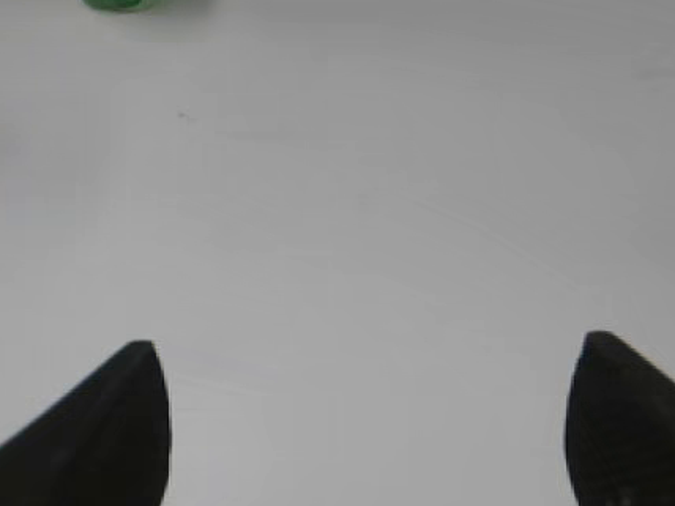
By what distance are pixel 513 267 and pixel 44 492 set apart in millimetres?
341

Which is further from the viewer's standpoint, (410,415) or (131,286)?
(131,286)

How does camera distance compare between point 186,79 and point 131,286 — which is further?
point 186,79

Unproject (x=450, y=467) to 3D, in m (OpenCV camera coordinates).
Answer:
(0.049, 0.094, 0.337)

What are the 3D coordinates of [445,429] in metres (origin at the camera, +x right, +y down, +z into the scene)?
(0.049, 0.079, 0.348)

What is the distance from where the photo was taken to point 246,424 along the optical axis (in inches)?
13.74

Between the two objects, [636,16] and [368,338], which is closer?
[368,338]

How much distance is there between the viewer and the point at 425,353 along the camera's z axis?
0.369 metres

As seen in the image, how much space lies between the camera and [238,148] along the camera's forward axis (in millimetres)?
448

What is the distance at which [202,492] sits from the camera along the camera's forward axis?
33.2 cm

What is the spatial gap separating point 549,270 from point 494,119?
0.112m

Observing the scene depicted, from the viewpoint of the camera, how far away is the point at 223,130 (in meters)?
0.456

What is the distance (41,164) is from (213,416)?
18.5 centimetres

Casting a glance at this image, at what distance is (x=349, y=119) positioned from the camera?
1.518 feet

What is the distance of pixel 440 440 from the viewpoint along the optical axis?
1.129ft

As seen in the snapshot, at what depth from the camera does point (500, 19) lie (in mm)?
517

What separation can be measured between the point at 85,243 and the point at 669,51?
0.382 meters

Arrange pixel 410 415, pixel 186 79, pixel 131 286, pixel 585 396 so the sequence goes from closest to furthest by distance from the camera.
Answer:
pixel 585 396
pixel 410 415
pixel 131 286
pixel 186 79

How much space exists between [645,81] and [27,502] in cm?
48.2

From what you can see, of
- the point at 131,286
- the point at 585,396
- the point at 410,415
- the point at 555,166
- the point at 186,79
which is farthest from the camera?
the point at 186,79

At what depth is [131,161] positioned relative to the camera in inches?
17.38

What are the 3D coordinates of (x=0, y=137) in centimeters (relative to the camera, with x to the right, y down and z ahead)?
(-18.9, -6.5, 45.0)

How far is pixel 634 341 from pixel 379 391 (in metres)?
0.129
